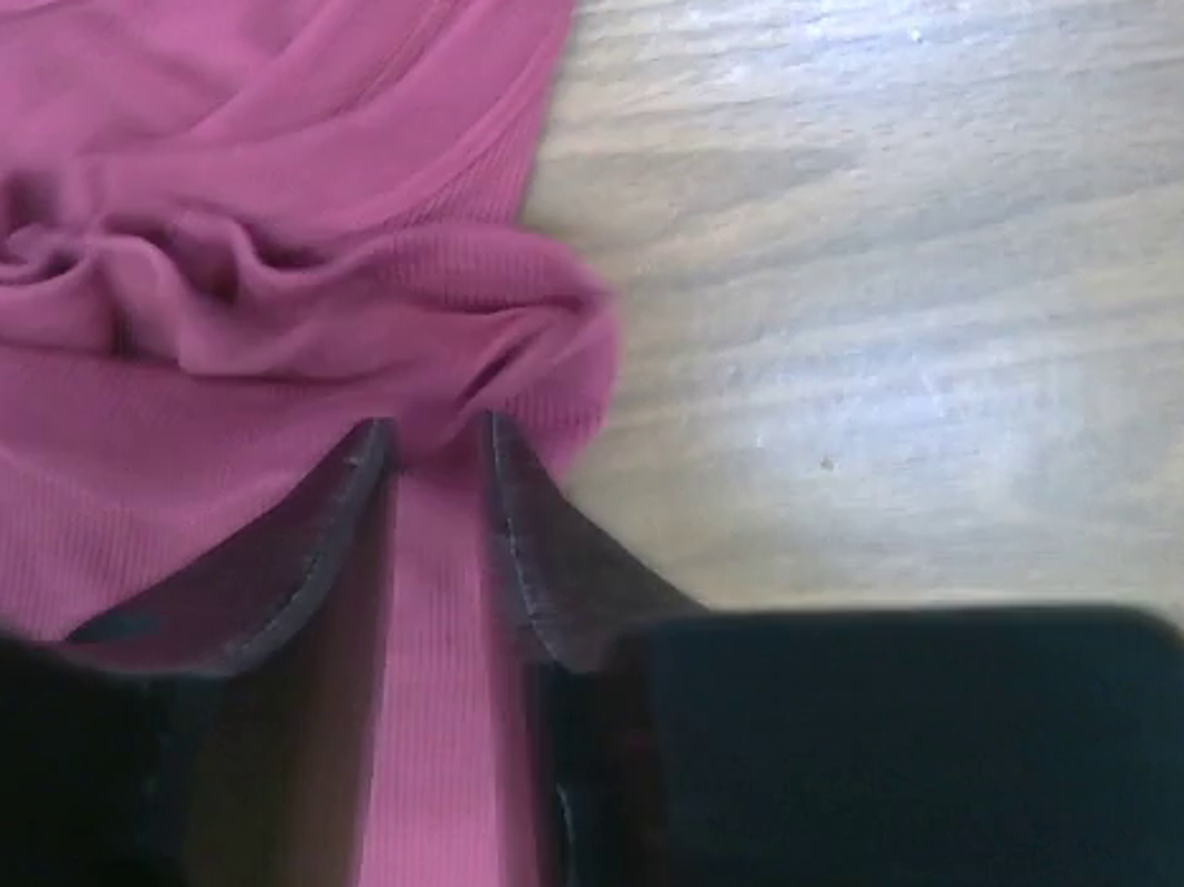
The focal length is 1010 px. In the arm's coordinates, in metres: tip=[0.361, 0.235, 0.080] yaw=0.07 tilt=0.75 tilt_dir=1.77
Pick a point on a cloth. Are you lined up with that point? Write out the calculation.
Cloth: at (105, 36)
Where the gripper would land if lowered vertically: (462, 395)
Offset right in the image: about -0.066 m
Offset up in the image: about 0.065 m
Image right, in the arm's axes = (cos(yaw), sin(yaw)) = (cos(0.07), sin(0.07)) = (0.998, 0.070)
Image up, in the arm's axes = (-sin(yaw), cos(yaw)) = (-0.070, 0.998)
Move = offset right * image right + offset up * image up = -0.066 * (0.998, 0.070) + 0.065 * (-0.070, 0.998) = (-0.070, 0.060) m
Goal = tip + move = (0.361, 0.235) + (-0.070, 0.060) = (0.291, 0.295) m
Length of the move = sqrt((-0.070)^2 + 0.060^2) = 0.092 m
Lined up (within 0.02 m)? 0.092 >= 0.02, so no
